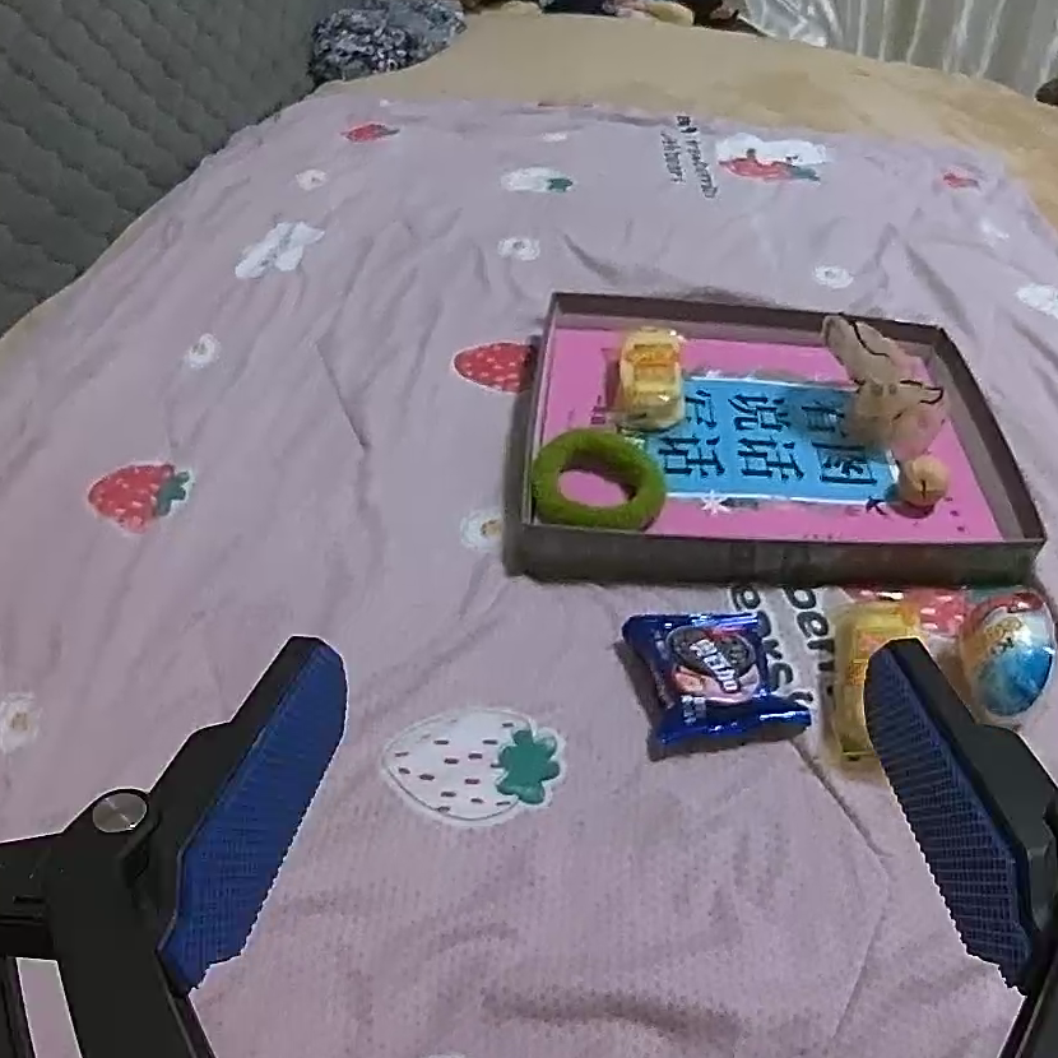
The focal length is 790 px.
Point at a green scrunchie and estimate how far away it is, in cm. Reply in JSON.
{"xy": [599, 451], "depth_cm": 46.0}
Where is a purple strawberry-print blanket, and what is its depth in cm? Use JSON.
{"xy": [536, 969], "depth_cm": 24.2}
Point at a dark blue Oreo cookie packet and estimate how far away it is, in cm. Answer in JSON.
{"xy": [705, 664], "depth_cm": 34.6}
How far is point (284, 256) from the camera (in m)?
0.619
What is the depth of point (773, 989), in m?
0.237
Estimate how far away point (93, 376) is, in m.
0.472
